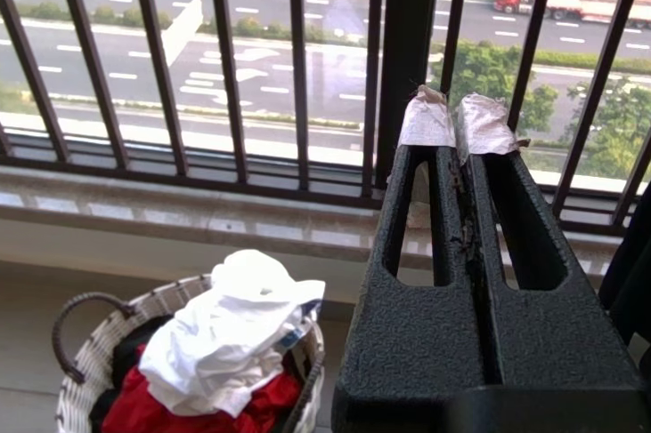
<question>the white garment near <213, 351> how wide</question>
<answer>16.3 cm.</answer>
